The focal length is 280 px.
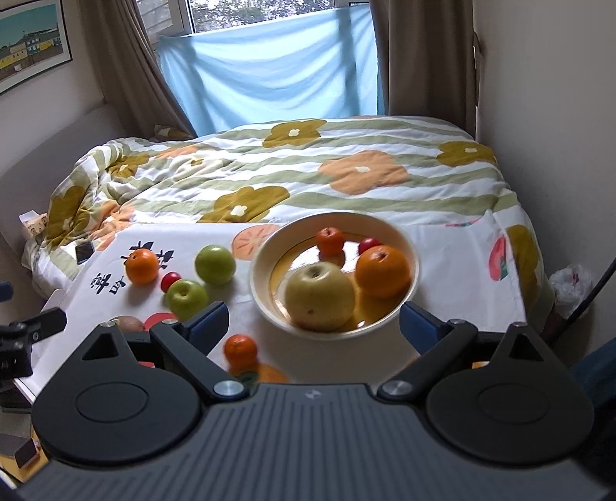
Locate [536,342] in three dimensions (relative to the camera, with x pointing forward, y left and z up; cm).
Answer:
(6.4, -7.0, -3.3)

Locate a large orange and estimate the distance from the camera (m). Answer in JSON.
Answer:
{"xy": [382, 271], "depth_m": 0.289}

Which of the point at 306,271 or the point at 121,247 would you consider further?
the point at 121,247

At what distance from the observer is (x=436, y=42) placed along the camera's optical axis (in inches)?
41.95

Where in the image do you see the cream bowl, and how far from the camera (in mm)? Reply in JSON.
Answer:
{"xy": [266, 254], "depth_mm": 368}

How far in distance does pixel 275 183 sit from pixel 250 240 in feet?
1.672

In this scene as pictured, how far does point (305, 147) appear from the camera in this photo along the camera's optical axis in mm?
1113

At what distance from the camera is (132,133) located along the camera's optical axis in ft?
5.195

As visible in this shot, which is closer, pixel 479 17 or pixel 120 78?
pixel 479 17

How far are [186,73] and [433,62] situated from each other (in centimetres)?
143.1

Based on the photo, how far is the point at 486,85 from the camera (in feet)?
3.319

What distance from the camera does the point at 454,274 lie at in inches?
12.87

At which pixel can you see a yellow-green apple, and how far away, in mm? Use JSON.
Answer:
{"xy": [319, 295], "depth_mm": 262}

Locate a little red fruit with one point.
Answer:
(369, 243)

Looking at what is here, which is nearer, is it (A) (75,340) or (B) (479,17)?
(A) (75,340)

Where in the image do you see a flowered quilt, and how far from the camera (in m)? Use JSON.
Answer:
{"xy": [346, 173], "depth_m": 0.903}

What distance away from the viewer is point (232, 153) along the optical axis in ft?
3.903

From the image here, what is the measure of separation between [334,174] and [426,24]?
0.940 metres

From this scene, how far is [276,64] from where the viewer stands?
1.414 metres

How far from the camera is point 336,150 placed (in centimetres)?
104.6

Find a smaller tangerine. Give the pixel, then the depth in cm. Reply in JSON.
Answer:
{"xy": [329, 239], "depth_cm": 36.5}

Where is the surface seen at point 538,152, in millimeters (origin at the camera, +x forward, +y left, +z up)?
(726, -777, 289)

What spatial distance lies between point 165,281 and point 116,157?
1236 millimetres
